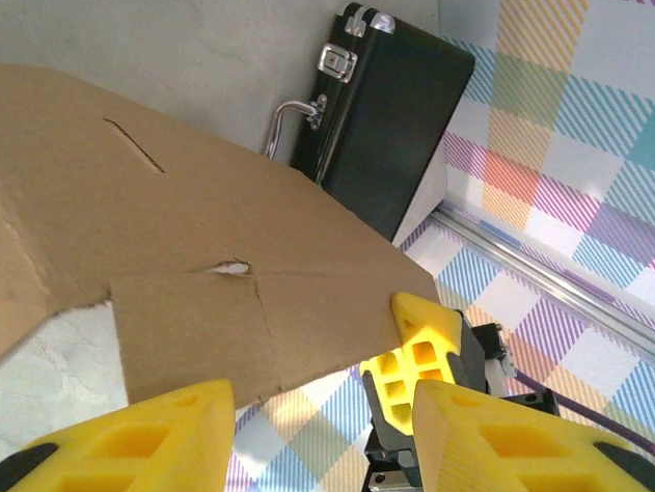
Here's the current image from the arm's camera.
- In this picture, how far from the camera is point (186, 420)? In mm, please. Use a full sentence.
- Point (186, 420) lies at roughly 69 millimetres from the camera.
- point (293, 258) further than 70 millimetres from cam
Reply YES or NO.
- YES
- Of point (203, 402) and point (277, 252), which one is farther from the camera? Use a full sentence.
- Of the two, point (277, 252) and point (203, 402), the farther is point (277, 252).
